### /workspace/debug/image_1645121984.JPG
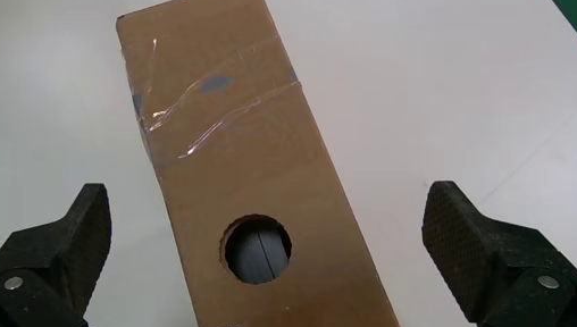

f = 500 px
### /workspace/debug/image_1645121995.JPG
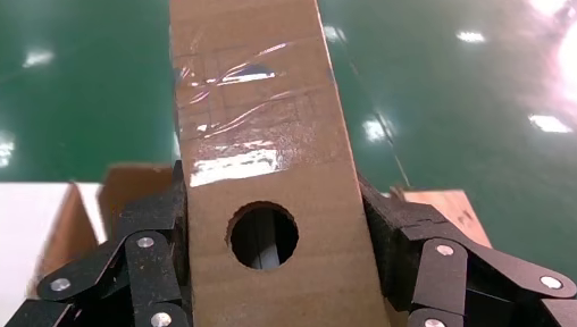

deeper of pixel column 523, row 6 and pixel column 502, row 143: pixel column 523, row 6
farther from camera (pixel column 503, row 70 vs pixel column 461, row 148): pixel column 503, row 70
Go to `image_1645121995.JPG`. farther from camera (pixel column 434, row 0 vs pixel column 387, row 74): pixel column 434, row 0
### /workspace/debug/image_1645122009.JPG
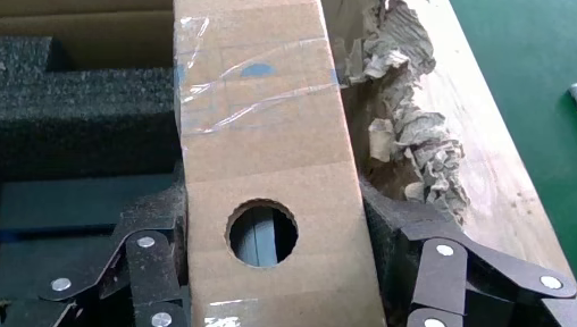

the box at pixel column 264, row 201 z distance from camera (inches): 5.4
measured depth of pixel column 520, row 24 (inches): 56.8
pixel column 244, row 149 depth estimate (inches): 5.6
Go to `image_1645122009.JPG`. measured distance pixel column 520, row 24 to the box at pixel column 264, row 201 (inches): 59.4
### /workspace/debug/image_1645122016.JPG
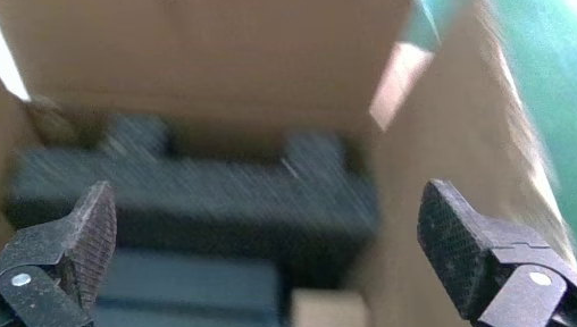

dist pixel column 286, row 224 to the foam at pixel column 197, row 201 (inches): 2.5
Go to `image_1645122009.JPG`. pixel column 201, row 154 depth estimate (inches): 5.6
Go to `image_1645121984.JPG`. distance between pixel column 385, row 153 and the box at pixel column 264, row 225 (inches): 11.6
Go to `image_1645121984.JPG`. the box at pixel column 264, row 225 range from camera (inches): 5.9
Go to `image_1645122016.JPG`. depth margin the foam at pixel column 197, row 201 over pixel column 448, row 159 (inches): 2.3
